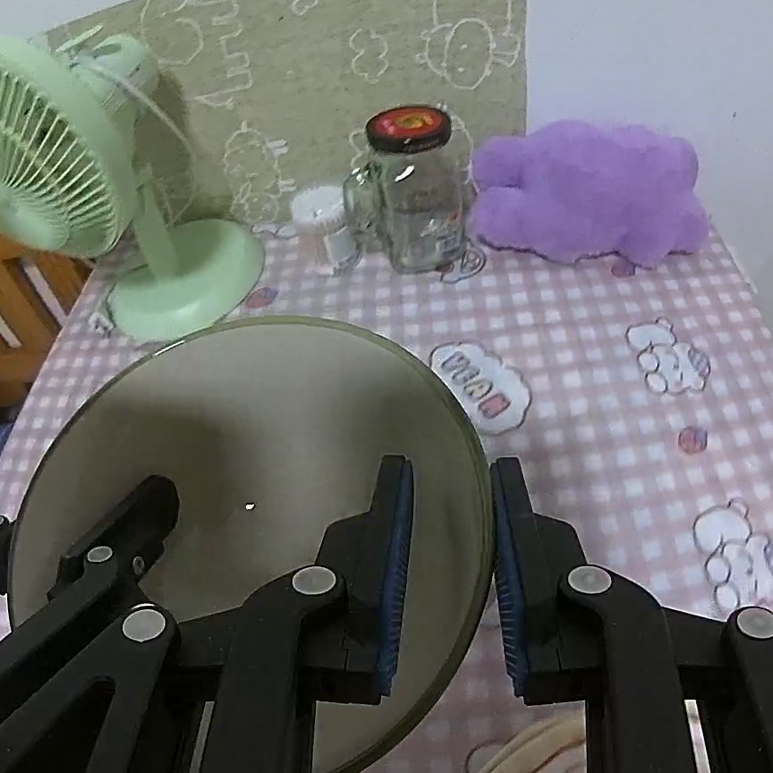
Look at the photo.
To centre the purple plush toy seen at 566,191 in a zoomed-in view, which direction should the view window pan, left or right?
Right

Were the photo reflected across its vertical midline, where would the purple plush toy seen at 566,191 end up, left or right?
Left

